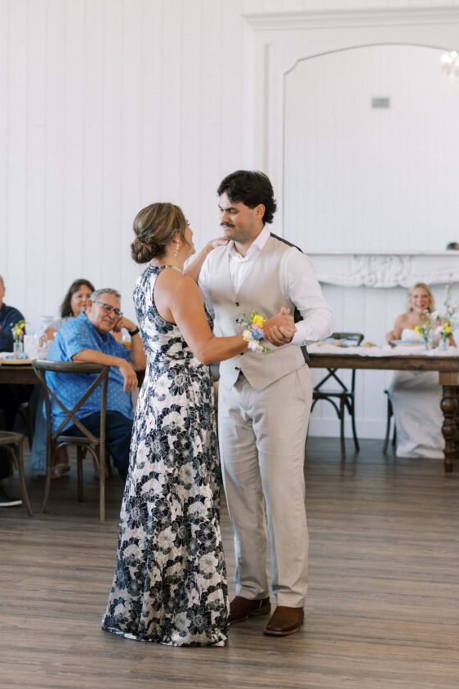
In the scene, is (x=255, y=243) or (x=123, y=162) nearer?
(x=255, y=243)

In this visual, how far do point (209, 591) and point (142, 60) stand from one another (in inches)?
232

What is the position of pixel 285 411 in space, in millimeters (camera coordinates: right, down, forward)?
(200, 240, 3694)

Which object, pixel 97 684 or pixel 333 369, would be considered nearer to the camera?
pixel 97 684

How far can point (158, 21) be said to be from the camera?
27.7 ft

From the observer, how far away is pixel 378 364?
7.18 metres

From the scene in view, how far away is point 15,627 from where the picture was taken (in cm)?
381

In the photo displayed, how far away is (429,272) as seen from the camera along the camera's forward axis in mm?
8153

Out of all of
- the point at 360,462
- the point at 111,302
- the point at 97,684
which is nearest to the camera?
the point at 97,684

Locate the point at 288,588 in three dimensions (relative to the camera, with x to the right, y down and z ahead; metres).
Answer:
(0.21, 0.88, 3.76)

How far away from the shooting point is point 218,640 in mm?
3623

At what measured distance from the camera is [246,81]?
8.34m

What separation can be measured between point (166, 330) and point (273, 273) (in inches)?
17.3

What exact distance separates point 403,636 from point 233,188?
5.66 ft

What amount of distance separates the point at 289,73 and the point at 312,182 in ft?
2.93

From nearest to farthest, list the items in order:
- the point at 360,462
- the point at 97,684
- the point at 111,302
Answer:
the point at 97,684 → the point at 111,302 → the point at 360,462

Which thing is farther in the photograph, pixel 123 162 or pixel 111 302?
pixel 123 162

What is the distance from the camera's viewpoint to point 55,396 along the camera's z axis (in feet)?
18.5

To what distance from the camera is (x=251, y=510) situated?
3867mm

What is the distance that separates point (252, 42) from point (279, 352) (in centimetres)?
524

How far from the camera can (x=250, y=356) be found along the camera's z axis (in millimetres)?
3699

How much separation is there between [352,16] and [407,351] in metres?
2.76

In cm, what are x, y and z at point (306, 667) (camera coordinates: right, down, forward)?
(26, 107, 343)
